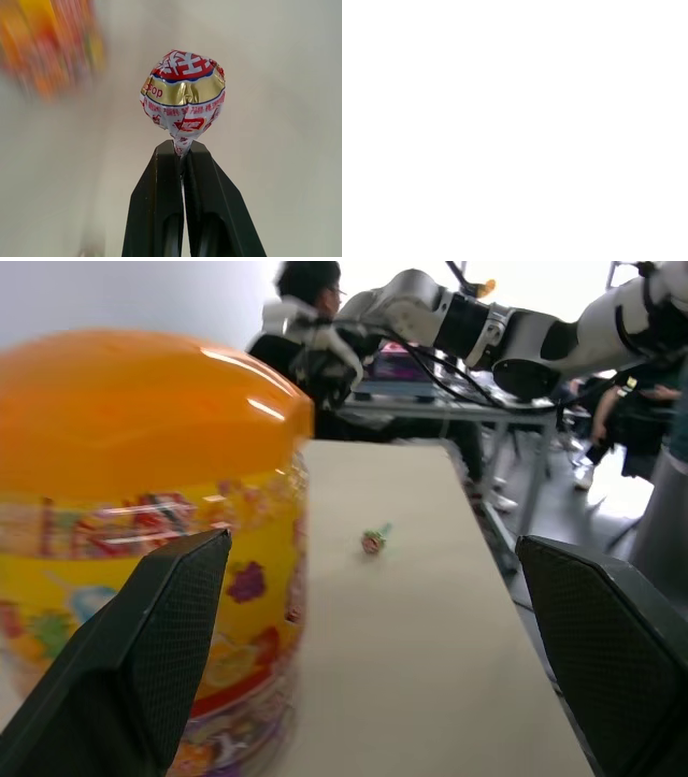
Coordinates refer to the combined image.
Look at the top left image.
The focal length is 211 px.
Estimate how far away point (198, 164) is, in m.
0.074
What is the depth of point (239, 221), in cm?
5.9
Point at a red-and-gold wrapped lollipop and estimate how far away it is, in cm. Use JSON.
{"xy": [183, 94], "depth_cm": 7.1}
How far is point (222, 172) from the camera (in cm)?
7.4
